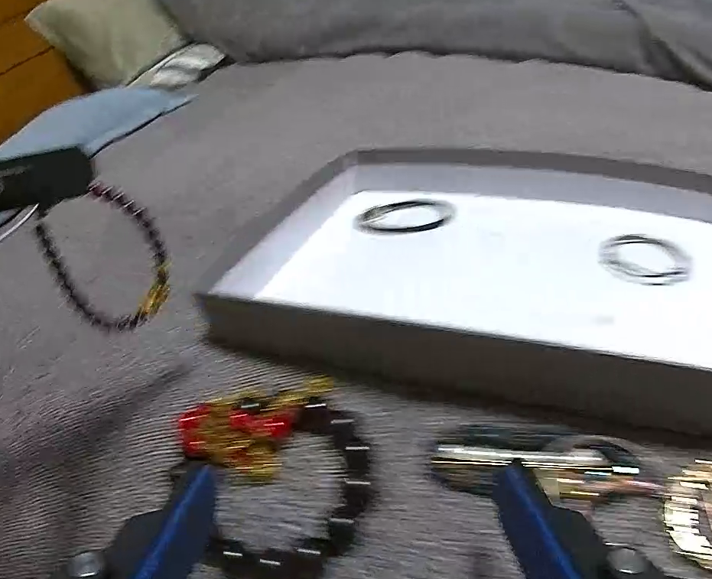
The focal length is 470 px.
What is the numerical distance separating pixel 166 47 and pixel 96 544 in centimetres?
120.6

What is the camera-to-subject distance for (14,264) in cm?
40.9

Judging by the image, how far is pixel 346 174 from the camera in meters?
0.359

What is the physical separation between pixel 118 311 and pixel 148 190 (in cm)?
24.7

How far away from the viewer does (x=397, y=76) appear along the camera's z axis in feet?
2.181

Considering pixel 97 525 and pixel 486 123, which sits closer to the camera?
pixel 97 525

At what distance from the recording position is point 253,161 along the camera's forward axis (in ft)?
1.541

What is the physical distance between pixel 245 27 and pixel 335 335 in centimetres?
105.2

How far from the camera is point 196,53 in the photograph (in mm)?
1017

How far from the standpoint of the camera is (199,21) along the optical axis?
100.9 centimetres

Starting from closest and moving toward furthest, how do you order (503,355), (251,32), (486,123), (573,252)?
(503,355)
(573,252)
(486,123)
(251,32)

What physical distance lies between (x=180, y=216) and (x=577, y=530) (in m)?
0.393

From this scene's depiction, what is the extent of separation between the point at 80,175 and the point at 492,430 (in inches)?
6.88

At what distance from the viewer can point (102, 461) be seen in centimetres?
18.6

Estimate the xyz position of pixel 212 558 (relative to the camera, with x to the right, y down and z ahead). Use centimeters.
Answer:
(-5.2, 9.6, 14.4)

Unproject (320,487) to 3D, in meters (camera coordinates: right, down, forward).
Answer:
(-0.013, 0.071, 0.159)

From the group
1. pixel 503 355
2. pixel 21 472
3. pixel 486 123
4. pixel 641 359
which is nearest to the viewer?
pixel 641 359

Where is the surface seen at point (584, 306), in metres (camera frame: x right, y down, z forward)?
(0.112, 0.006, 0.212)

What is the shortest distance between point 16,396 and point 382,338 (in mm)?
232

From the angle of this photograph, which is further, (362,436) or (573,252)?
(573,252)

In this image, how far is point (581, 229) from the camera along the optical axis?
0.267 metres

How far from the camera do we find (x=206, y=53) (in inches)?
40.09

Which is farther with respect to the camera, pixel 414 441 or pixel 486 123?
pixel 486 123
